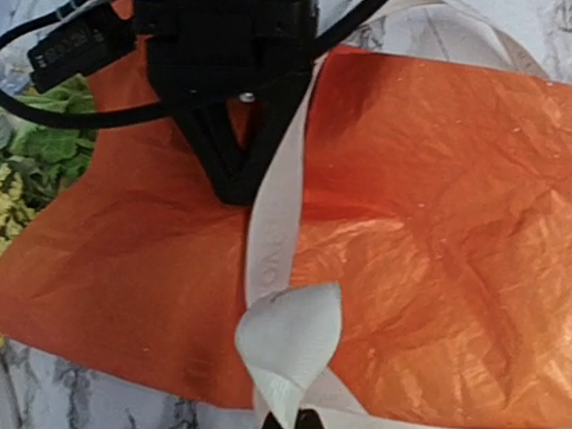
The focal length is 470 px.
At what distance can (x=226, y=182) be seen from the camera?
0.711 ft

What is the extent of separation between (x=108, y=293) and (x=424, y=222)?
0.519ft

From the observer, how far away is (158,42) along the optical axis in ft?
0.543

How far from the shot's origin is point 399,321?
0.195 m

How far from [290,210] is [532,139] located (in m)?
0.112

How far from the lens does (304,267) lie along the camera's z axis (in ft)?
0.707

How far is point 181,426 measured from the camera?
248 millimetres

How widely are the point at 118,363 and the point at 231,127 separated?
138mm

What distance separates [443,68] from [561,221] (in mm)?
75

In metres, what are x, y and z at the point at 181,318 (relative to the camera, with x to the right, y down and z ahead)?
(-0.051, 0.051, 0.221)

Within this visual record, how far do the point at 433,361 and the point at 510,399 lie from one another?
0.036m

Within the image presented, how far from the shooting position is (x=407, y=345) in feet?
0.615

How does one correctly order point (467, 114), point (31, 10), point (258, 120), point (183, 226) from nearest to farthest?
1. point (467, 114)
2. point (258, 120)
3. point (183, 226)
4. point (31, 10)

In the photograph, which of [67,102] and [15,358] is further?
[15,358]

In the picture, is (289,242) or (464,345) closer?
(464,345)

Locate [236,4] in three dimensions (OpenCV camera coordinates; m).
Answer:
(-0.017, -0.072, 0.149)

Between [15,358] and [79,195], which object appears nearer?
[79,195]

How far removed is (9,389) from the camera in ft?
0.989

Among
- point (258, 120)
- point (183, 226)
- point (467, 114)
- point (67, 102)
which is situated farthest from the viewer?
point (67, 102)

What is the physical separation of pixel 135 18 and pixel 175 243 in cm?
11.2

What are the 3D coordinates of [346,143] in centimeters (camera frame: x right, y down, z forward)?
(2.7, -3.1, 20.6)

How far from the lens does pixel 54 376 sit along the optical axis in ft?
0.959

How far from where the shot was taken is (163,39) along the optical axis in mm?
166
